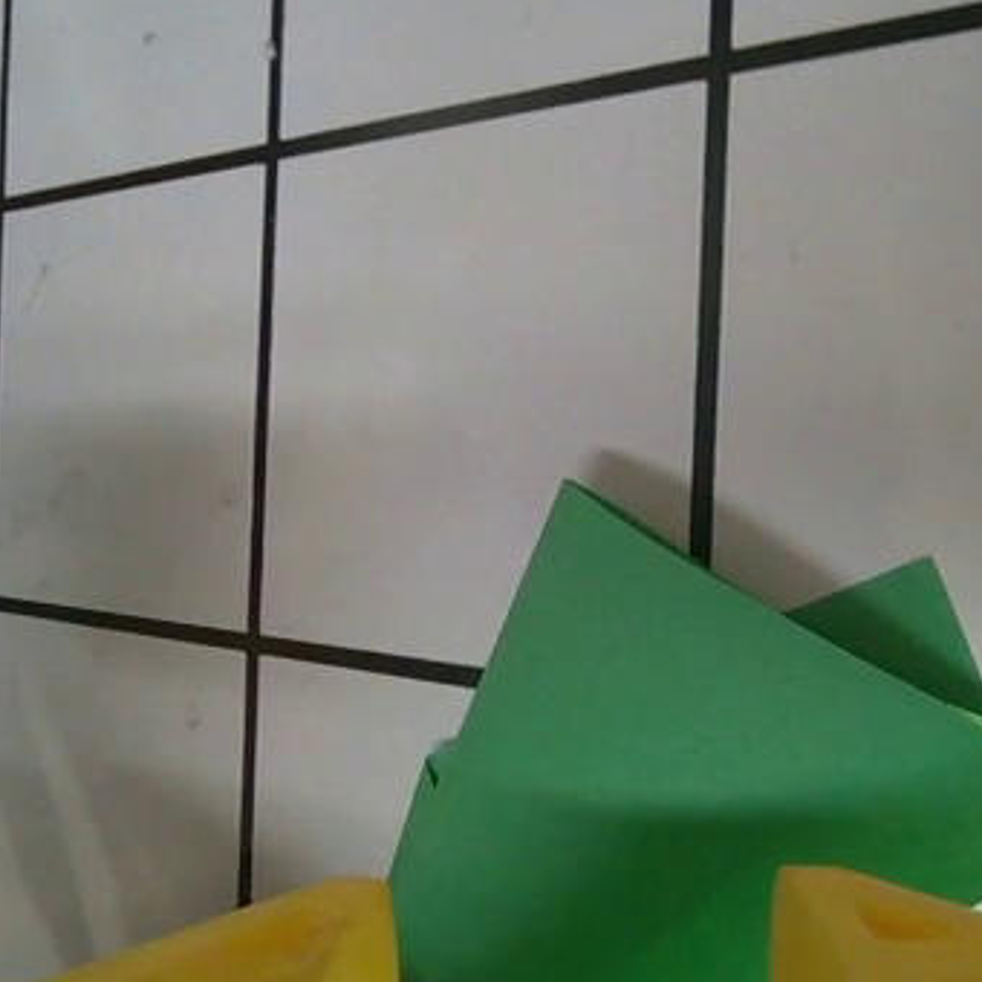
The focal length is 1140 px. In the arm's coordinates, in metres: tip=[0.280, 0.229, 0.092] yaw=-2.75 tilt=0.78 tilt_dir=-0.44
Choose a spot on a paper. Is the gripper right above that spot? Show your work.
Paper: at (665, 743)
Spot straight below the gripper: (886, 797)
Error right in the image ≈ -0.034 m
Error up in the image ≈ 0.007 m
Image right, in the arm's axes = (cos(yaw), sin(yaw)) = (cos(-2.75), sin(-2.75)) = (-0.924, -0.382)
Image up, in the arm's axes = (-sin(yaw), cos(yaw)) = (0.382, -0.924)
Move = error right · image right + error up · image up = -0.034 · (-0.924, -0.382) + 0.007 · (0.382, -0.924) = (0.034, 0.007) m
New position = tip + move = (0.280, 0.229) + (0.034, 0.007) = (0.314, 0.236) m
Distance to move = √(0.034² + 0.007²) = 0.035 m
Lined up (within 0.02 m)? 0.035 ≥ 0.02, so no
